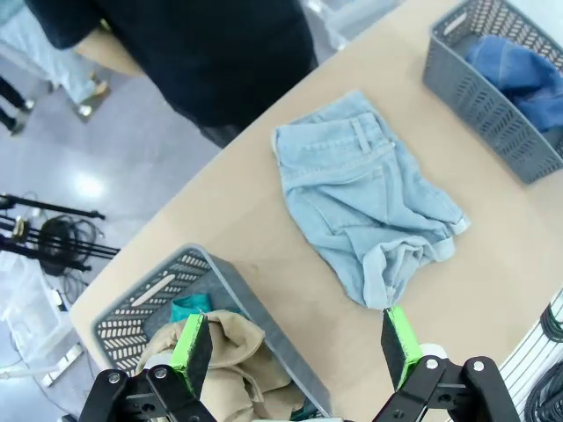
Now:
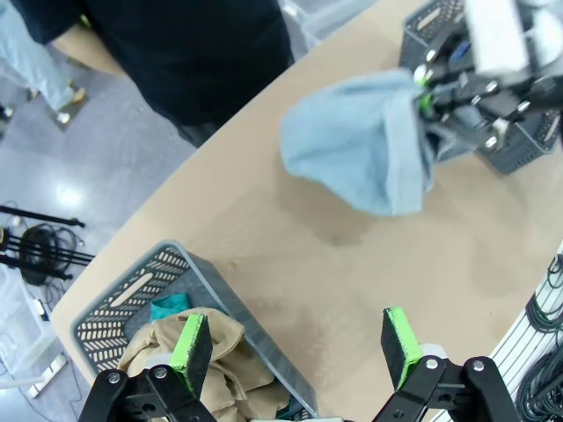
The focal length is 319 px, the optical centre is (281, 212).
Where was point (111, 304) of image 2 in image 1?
[132, 304]
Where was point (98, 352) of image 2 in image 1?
[118, 349]
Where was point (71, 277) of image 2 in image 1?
[90, 269]
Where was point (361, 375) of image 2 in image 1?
[375, 380]
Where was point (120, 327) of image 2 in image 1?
[140, 325]
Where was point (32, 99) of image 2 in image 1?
[54, 92]
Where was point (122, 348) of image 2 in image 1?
[141, 346]
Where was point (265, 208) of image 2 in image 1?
[287, 212]
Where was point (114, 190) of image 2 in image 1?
[136, 183]
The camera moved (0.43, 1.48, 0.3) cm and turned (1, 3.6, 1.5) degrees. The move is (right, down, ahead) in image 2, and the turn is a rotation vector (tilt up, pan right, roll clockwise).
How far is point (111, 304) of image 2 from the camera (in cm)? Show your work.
Same point in image 1: (132, 304)
Lens distortion: too large to triangulate
Estimated depth ≈ 39.6 cm
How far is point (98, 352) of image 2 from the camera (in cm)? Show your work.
Same point in image 1: (118, 349)
Lens distortion: too large to triangulate
Estimated depth ≈ 37.9 cm
